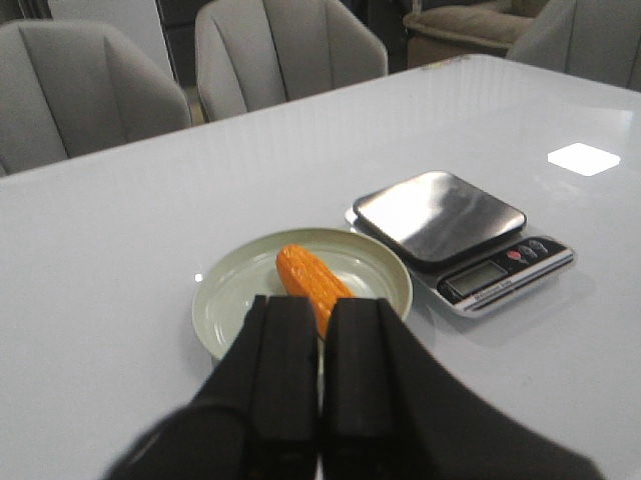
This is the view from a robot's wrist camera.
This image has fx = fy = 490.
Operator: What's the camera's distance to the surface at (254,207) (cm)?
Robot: It's about 63.4 cm away.
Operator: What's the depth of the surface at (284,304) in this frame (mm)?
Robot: 108 mm, roughly.
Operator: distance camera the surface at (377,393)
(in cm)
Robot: Around 8.4 cm.
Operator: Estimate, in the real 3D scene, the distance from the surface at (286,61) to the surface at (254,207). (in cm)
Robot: About 71.4 cm, straight-line.
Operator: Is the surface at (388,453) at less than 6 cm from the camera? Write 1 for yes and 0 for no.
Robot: 0
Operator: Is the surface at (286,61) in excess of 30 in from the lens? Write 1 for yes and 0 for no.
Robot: 1
